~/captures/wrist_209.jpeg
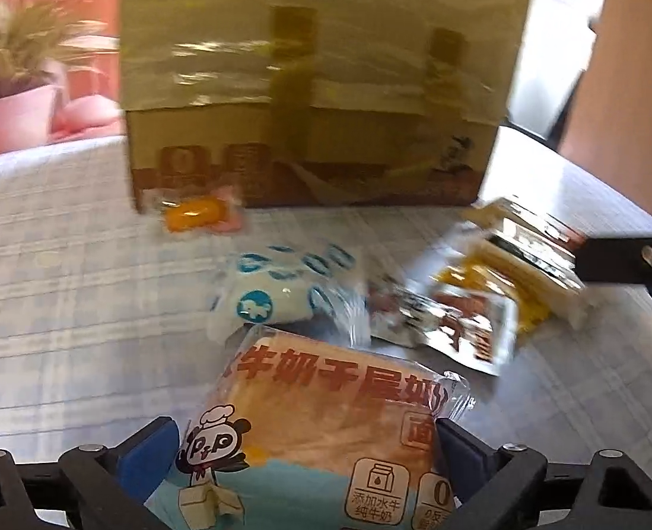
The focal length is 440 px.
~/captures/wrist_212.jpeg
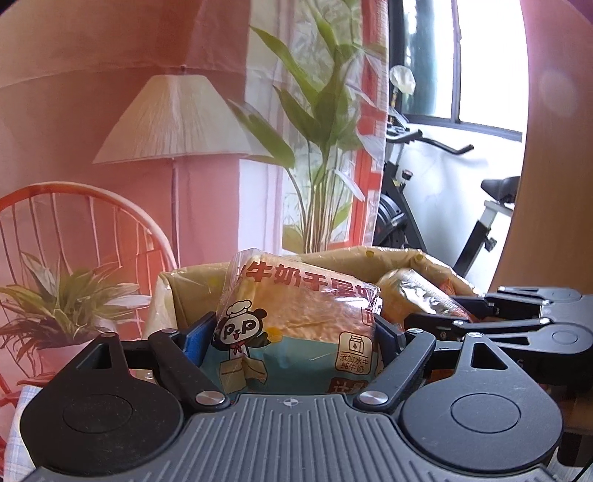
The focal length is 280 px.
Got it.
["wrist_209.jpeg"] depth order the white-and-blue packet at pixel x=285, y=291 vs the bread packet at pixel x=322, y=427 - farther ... The white-and-blue packet
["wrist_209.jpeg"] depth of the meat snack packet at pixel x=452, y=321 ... 24.4 cm
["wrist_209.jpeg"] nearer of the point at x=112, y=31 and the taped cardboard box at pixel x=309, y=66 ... The taped cardboard box at pixel x=309, y=66
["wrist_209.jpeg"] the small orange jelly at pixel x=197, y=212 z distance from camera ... 29.8 cm
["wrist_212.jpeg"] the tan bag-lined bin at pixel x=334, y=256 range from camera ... 29.4 cm
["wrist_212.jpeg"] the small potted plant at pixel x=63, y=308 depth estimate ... 29.9 cm
